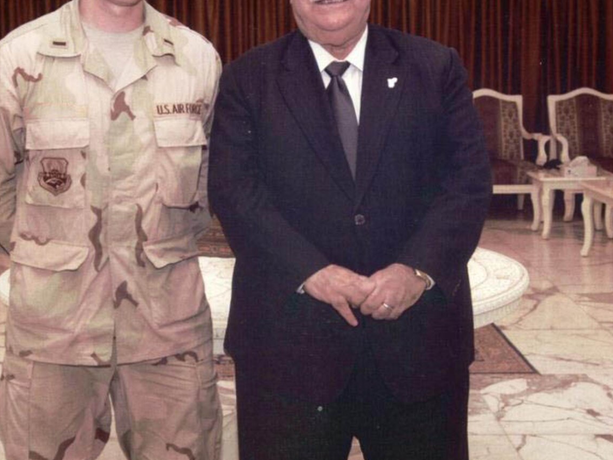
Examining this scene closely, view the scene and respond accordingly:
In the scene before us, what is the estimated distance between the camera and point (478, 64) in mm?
8118

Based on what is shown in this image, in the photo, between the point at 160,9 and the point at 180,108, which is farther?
the point at 160,9

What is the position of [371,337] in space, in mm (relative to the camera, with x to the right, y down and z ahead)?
(112, 188, 1710)

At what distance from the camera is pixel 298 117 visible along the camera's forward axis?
1689 mm

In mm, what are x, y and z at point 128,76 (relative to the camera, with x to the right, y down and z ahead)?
(-356, -308, 1913)

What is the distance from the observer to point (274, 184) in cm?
171

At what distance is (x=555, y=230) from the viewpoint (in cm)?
728

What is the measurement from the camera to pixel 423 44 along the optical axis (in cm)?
177

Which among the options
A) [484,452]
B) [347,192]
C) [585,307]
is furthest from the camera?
[585,307]

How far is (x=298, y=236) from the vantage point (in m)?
1.67

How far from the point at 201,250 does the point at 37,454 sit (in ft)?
12.1

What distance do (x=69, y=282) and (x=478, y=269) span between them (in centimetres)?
143

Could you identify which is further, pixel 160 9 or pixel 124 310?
pixel 160 9

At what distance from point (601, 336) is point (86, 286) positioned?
308 centimetres

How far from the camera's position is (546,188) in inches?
268

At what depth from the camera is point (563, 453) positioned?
3.08 m

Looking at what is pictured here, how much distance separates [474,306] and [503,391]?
130 cm

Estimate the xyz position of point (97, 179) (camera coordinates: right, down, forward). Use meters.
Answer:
(-0.42, -0.10, 1.91)

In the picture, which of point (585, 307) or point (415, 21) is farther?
point (415, 21)

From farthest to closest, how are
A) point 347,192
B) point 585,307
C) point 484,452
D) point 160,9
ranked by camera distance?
1. point 160,9
2. point 585,307
3. point 484,452
4. point 347,192

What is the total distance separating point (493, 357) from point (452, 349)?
2446 mm

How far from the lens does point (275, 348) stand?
1717mm

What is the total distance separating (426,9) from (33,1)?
324 cm
